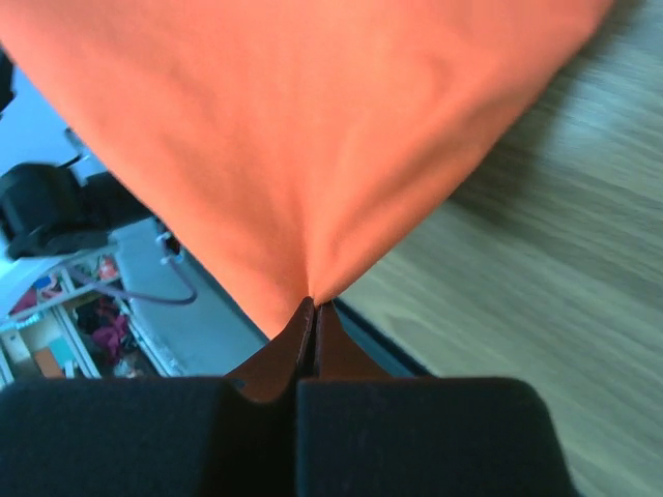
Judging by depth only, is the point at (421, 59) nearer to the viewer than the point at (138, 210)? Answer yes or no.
yes

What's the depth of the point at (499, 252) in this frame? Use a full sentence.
The range from the camera to the point at (499, 252) is 17.9 centimetres.

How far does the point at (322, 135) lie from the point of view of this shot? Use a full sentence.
The point at (322, 135) sits 15.7 centimetres from the camera.

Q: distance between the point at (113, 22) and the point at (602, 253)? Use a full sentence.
The 3D distance between the point at (113, 22) and the point at (602, 253) comes to 21.6 centimetres.

